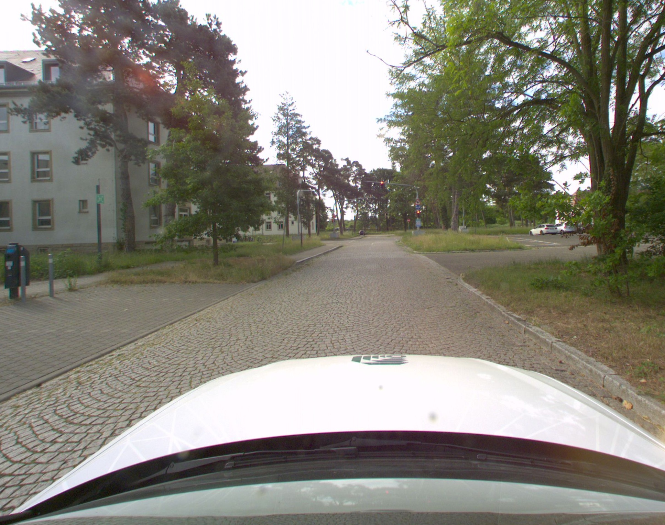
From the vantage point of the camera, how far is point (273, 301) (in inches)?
304

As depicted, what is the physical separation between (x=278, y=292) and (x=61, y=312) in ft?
14.5

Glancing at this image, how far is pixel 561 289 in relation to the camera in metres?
5.87

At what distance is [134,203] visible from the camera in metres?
27.5

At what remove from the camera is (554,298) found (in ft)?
18.0

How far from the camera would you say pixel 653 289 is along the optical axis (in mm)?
5663

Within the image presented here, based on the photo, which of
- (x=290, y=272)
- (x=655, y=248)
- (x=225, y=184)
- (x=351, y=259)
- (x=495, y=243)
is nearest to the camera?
(x=655, y=248)

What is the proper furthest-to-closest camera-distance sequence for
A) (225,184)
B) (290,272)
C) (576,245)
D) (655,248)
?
(225,184) > (290,272) > (655,248) > (576,245)

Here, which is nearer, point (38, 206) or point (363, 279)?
point (363, 279)

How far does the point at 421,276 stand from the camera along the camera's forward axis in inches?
406

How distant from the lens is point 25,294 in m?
9.85

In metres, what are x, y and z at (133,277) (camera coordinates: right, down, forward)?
(-6.30, 0.39, 11.86)

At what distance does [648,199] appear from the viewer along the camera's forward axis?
6279 millimetres

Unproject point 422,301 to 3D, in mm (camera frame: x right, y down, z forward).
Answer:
(1896, 793, 6806)

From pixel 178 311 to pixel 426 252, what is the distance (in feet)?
51.1

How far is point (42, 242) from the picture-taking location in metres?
26.7

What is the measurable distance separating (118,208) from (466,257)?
80.0 ft

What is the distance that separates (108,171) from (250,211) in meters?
16.2

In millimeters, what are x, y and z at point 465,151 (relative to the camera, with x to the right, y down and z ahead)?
(3626, -2966, 8394)

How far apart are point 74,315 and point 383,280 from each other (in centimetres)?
712

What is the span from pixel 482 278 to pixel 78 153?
85.2 ft

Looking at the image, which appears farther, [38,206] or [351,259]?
[38,206]

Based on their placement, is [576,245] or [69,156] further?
[69,156]
